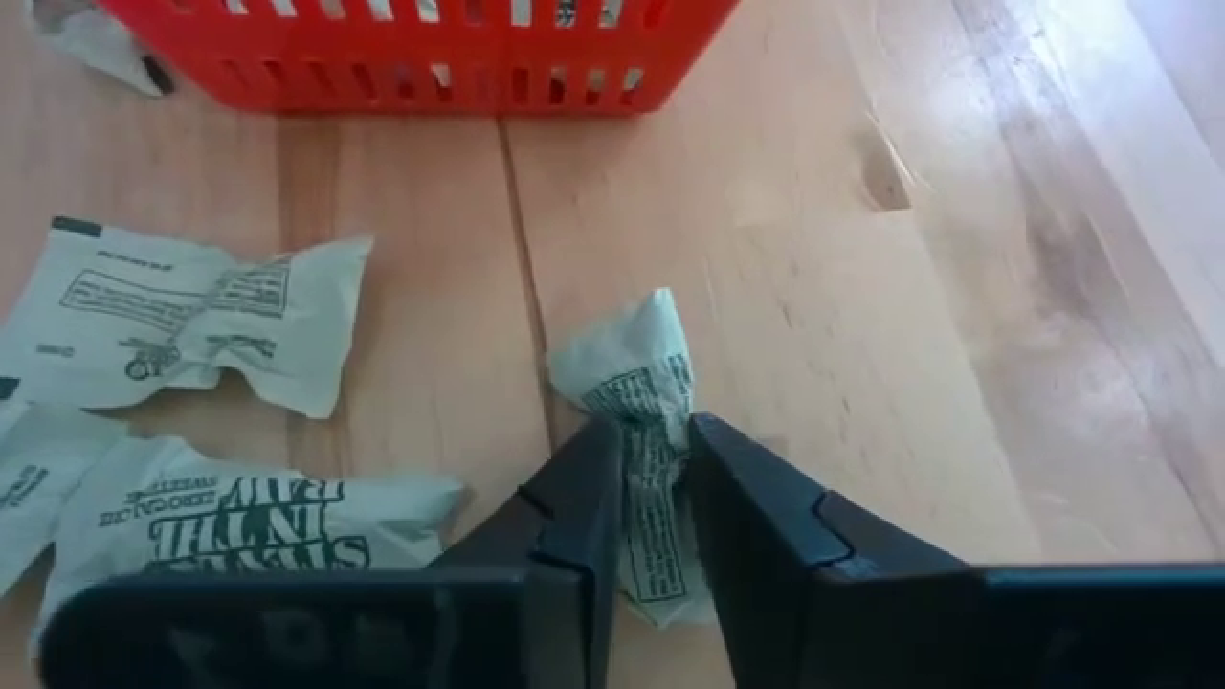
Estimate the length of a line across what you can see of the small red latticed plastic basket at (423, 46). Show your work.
Real size ≈ 8.8 cm
Edges: (161, 58), (697, 58)
Size in pixels = 697 − 161 = 536 px
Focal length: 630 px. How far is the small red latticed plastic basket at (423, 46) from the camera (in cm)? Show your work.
Distance from the camera = focal length × real size ÷ size in pixels = 630 × 8.8 ÷ 536 = 10.3 cm
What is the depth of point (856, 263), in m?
0.130
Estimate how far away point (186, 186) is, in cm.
11.6
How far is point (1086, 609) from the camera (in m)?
0.035
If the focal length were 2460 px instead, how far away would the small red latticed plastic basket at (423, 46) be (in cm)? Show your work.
Distance from the camera = focal length × real size ÷ size in pixels = 2460 × 8.8 ÷ 536 = 40.4 cm
